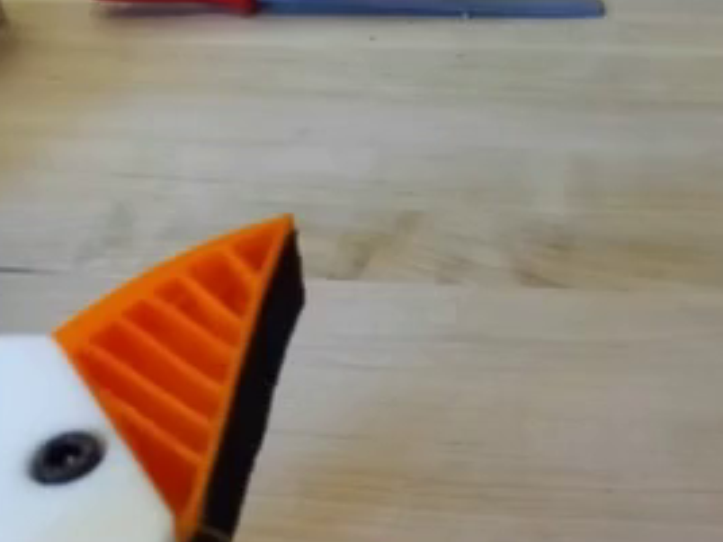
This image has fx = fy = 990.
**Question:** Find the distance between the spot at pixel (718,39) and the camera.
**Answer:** In camera coordinates, the spot at pixel (718,39) has a depth of 0.52 metres.

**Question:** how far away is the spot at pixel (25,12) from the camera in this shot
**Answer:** From the lens, the spot at pixel (25,12) is about 0.61 metres away.

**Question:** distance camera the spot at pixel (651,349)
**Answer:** From the viewpoint of this photo, the spot at pixel (651,349) is 0.37 metres away.

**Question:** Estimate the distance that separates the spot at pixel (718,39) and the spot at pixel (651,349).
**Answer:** The actual distance between the spot at pixel (718,39) and the spot at pixel (651,349) is close to 0.24 metres.

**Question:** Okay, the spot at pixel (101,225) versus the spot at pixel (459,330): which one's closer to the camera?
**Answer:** The nearer to the camera, of the spot at pixel (101,225) and the spot at pixel (459,330), is the spot at pixel (459,330).

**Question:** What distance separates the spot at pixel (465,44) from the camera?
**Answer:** The camera is separated from the spot at pixel (465,44) by 0.54 metres.

